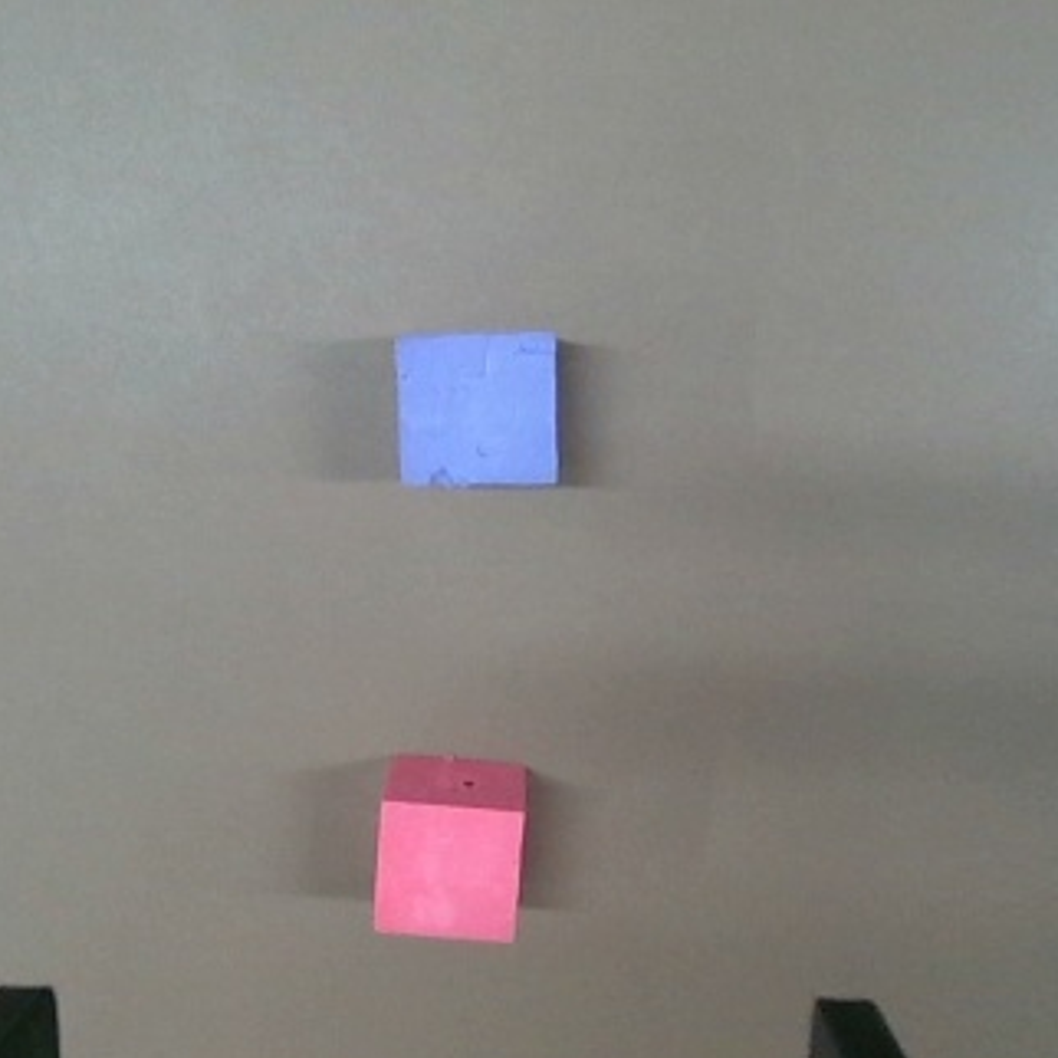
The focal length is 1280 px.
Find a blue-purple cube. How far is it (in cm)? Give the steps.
Location: (474, 392)
Endpoints: (399, 409), (556, 409)
Size in the image = 556 − 399 = 157 px
Physical size ≈ 6.1 cm
Depth = focal length × physical size ÷ size in the image = 1280 × 6.1 ÷ 157 = 49.7 cm
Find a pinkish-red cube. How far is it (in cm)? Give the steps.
Location: (451, 813)
Endpoints: (443, 934), (457, 761)
Size in the image = √((457 − 443)² + (934 − 761)²) = 174 px
Physical size ≈ 7.5 cm
Depth = focal length × physical size ÷ size in the image = 1280 × 7.5 ÷ 174 = 55.2 cm
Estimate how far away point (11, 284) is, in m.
0.543
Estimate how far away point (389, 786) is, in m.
0.545
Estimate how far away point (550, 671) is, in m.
0.577
